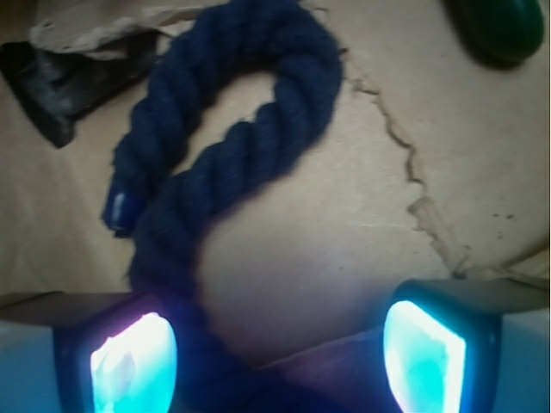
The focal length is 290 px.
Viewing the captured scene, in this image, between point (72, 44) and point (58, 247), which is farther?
point (58, 247)

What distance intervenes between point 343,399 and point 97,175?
0.345ft

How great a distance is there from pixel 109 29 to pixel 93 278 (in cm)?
7.7

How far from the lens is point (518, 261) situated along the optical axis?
0.234 feet

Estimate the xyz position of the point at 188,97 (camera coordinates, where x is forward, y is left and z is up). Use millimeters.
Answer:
(81, 21, 33)

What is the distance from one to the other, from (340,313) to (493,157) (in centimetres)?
6.2

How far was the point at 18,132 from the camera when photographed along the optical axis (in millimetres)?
102

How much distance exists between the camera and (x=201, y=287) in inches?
3.44

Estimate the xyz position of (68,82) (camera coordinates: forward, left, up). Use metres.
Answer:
(0.092, 0.066, 0.044)

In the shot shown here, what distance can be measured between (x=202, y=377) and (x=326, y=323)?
0.037 meters

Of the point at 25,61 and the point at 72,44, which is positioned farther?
the point at 25,61

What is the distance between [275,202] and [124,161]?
4.6 centimetres

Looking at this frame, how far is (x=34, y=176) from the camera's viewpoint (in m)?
0.100

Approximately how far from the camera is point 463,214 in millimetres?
76

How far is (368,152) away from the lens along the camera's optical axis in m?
0.083

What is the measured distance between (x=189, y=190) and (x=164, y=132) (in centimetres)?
2.0

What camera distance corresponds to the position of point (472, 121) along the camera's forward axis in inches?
3.07

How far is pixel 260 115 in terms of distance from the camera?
0.078 m

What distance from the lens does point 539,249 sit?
0.070m

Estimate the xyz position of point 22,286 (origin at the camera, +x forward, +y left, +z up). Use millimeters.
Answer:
(96, 87, -28)
